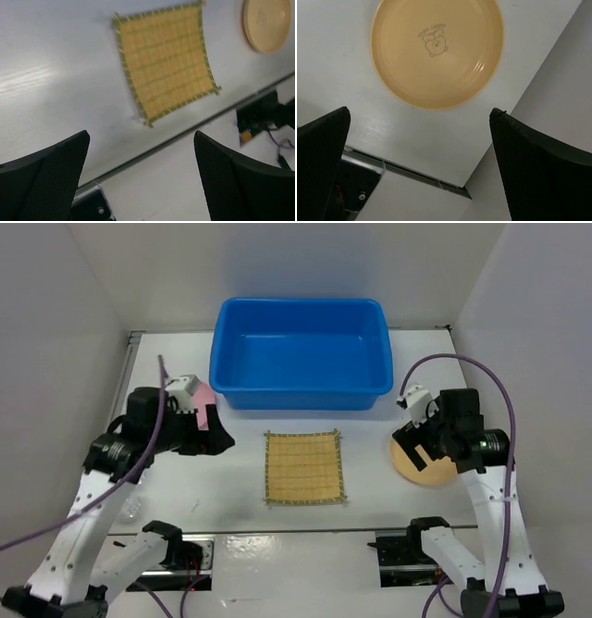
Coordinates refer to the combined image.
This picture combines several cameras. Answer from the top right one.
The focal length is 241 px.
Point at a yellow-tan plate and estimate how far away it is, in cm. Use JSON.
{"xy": [437, 36], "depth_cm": 35.0}
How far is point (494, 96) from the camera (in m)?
0.412
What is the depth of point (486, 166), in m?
0.452
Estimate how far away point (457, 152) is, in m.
0.422
